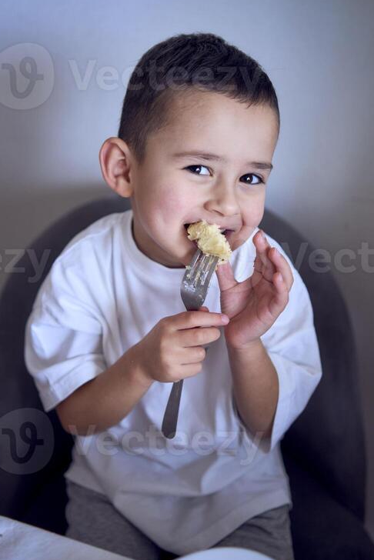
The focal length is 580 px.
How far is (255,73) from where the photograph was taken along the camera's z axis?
28.0 inches

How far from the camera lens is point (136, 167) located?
782 millimetres

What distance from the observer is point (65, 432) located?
111 centimetres

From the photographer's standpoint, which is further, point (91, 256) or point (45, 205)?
point (45, 205)

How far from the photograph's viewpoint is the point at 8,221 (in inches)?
49.2

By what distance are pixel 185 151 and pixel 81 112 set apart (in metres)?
0.41

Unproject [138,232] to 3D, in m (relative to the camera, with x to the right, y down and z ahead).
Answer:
(-0.08, -0.08, 0.92)

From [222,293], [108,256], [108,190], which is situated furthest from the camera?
[108,190]

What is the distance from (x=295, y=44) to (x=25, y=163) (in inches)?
22.9

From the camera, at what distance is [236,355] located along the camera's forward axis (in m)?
0.79

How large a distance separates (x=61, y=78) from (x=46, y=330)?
460 mm

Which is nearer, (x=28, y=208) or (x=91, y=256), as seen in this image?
(x=91, y=256)

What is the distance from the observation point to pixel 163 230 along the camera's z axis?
0.75 m

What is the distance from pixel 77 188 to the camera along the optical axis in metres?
1.12

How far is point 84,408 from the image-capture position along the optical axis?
0.88 m

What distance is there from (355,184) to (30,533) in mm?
667

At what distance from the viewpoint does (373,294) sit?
100 cm

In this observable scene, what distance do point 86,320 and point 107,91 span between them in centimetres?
40

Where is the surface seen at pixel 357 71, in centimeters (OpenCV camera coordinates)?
(24, -30, 83)

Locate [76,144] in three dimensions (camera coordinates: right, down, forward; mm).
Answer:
(-203, -250, 1055)

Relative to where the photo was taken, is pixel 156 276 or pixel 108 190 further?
pixel 108 190

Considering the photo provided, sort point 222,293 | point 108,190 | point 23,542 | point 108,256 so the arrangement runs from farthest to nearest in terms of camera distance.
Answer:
point 108,190, point 108,256, point 222,293, point 23,542

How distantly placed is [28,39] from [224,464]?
31.9 inches
